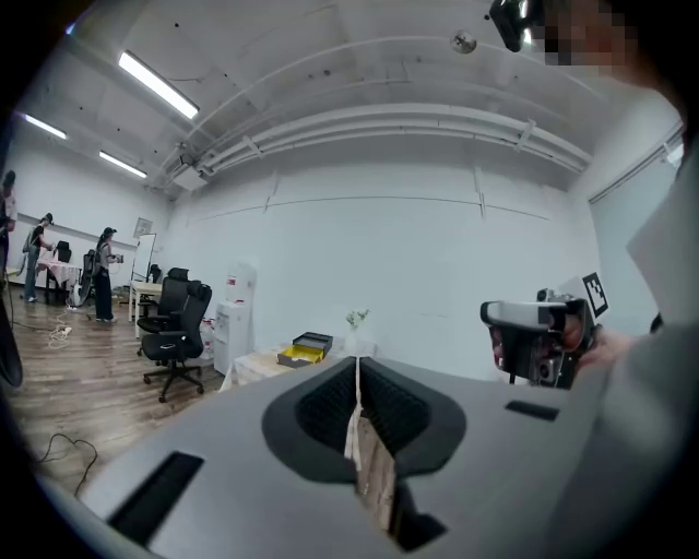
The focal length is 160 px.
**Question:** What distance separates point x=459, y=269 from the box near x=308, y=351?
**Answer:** about 136 cm

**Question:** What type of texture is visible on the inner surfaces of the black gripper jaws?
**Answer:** The inner surfaces of the jaws have a raised, grid-like texture.

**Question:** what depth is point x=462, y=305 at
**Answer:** about 125 cm

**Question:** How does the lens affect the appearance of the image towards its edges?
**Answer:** The wide-angle lens curves straight lines and leaves the corners dark.

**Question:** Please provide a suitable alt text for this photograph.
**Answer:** A wide-angle view from a gripper shows a white-walled room with office chairs, tables and several people.

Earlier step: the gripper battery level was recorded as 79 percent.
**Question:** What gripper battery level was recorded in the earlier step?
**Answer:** 79 percent

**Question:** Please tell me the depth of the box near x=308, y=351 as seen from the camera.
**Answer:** about 93 cm

